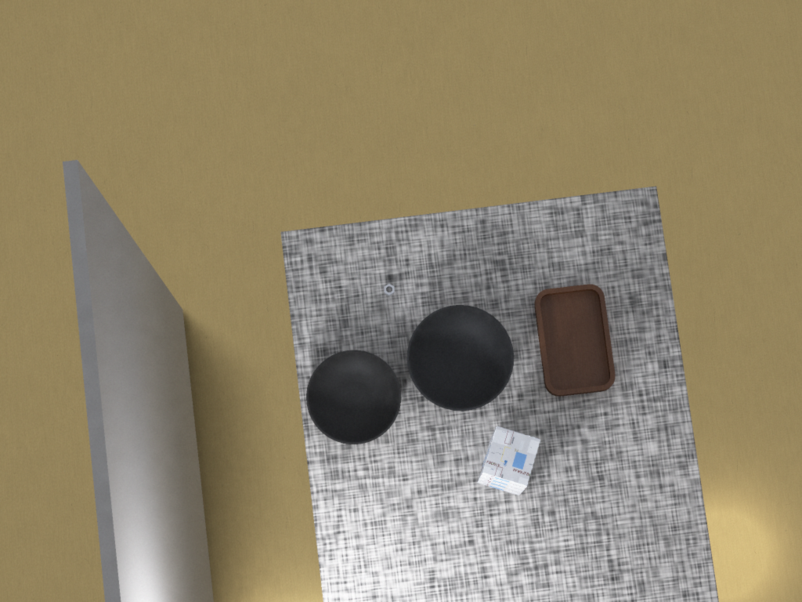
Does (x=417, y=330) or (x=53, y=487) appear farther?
(x=53, y=487)

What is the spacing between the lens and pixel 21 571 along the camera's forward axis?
3.603 m

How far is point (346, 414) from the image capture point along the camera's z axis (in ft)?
9.814

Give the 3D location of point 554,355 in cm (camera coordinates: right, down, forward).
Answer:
(24.3, 8.6, 300.8)

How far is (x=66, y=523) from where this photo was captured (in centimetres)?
361.8

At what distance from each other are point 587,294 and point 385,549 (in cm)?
51.6

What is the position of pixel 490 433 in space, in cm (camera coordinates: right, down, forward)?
(14.2, 20.8, 299.0)

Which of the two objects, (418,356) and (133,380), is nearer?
(133,380)

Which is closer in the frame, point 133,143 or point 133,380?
point 133,380

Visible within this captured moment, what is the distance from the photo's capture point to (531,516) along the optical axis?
296.8 centimetres

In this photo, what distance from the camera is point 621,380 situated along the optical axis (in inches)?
118.27

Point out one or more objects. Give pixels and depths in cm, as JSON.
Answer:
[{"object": "box", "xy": [509, 461], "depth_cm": 278.2}, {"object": "bowl", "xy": [460, 357], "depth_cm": 300.6}]

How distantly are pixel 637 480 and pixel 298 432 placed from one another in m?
0.879

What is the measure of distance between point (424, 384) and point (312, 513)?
729mm

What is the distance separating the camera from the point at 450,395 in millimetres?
2988

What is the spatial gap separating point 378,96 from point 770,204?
0.801m

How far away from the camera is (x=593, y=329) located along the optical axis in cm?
301.5

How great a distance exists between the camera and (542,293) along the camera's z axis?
9.872 ft
